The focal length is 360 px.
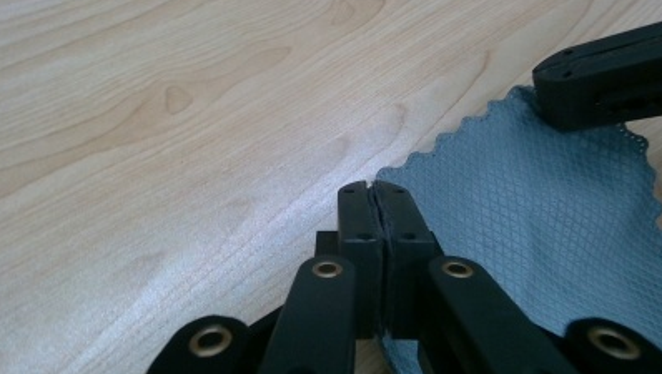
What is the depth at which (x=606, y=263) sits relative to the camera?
126 mm

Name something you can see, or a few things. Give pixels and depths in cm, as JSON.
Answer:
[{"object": "cloth", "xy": [531, 208], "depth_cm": 12.9}]

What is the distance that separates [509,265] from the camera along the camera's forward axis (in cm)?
12.1

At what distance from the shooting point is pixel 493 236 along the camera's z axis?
0.403ft

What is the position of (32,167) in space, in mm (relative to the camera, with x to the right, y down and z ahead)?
(-110, -7, 134)

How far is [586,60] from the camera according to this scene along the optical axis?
11.8 centimetres

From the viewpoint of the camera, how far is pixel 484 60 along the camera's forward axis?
0.185 meters

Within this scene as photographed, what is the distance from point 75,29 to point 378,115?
0.479 feet

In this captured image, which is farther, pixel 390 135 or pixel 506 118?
pixel 390 135

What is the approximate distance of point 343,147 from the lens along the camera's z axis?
15.1 cm

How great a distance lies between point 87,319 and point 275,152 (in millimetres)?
84

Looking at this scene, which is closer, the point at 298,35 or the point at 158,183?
the point at 158,183

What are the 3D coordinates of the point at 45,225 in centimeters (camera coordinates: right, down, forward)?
(-9.8, 1.3, 12.4)

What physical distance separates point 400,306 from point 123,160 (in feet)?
0.386

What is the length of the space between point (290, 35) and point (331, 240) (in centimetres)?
12.7

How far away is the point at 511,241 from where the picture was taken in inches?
4.83

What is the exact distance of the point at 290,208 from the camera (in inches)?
5.33

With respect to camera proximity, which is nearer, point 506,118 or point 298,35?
point 506,118
